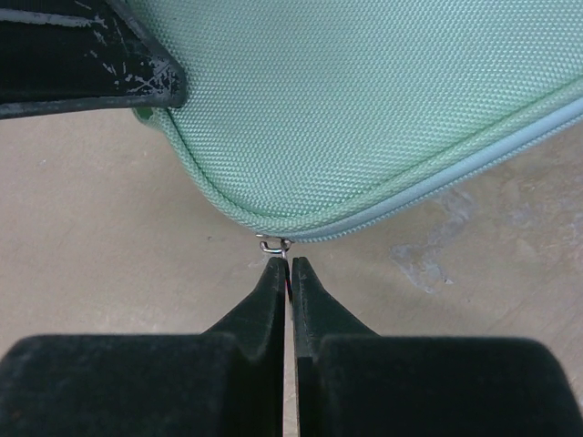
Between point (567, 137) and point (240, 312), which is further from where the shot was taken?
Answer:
point (567, 137)
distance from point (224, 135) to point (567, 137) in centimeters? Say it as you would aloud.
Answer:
nineteen centimetres
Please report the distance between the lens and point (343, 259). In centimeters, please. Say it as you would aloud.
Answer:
twenty-two centimetres
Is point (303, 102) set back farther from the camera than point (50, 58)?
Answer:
yes
